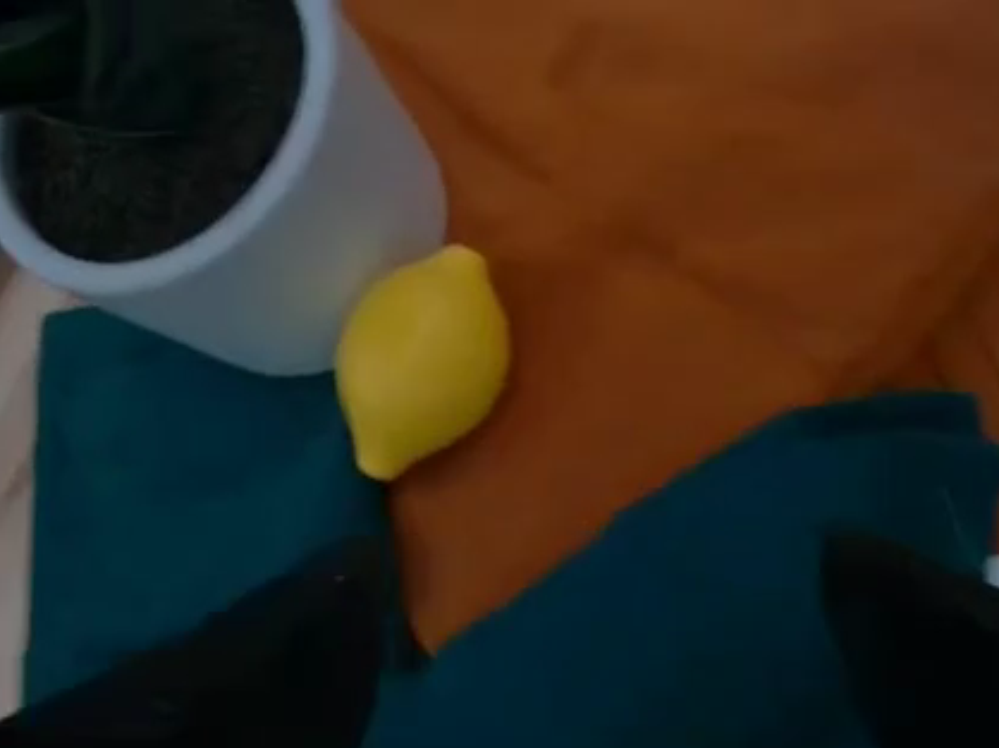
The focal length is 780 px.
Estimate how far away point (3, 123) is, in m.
0.19
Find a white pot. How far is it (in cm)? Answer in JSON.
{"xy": [247, 216], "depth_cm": 16.5}
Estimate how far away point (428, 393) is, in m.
0.20
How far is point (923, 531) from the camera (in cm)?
17.2
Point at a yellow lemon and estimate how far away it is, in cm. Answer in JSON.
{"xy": [424, 362], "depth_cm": 19.3}
